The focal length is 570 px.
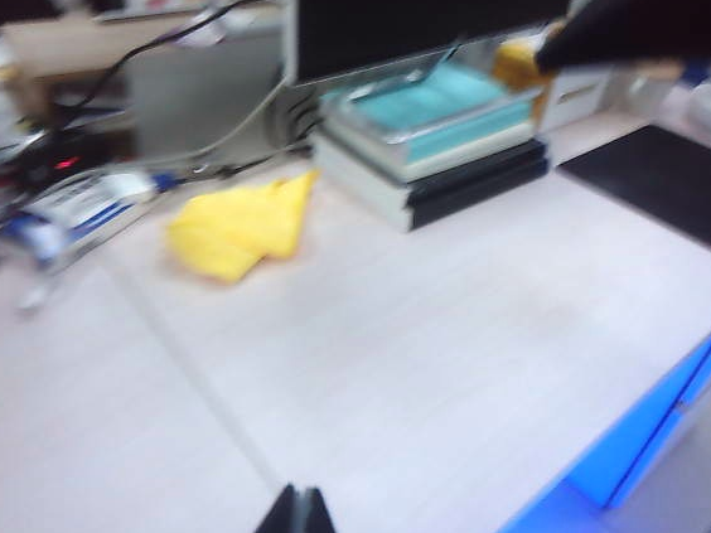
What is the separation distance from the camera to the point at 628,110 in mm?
1091

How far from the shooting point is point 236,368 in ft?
1.733

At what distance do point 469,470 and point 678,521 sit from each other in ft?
3.612

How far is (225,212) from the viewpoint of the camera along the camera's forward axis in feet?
2.122

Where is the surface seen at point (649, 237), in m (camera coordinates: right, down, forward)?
(0.390, -0.038, 0.760)

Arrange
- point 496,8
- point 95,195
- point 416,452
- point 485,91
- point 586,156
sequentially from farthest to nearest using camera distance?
point 586,156
point 485,91
point 496,8
point 95,195
point 416,452

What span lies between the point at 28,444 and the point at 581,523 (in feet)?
3.846

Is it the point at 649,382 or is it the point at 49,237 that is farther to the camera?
the point at 49,237

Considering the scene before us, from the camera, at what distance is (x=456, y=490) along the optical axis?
448 millimetres

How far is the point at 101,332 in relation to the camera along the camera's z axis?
0.551m

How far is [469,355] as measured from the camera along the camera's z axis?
0.563 meters

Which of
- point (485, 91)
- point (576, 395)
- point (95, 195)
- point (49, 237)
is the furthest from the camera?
point (485, 91)

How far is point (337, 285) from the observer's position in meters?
0.631

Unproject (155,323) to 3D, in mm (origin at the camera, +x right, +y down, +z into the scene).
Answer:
(-197, 56, 566)

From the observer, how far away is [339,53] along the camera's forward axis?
2.030 feet

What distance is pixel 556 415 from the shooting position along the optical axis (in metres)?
0.514

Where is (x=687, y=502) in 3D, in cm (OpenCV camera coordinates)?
(76.1, 54.1, 131.2)

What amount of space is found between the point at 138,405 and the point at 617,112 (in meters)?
0.997

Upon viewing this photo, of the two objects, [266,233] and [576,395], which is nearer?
[576,395]

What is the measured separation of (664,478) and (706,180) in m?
0.806

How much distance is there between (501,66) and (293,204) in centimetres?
43.9

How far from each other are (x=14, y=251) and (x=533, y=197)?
2.158ft
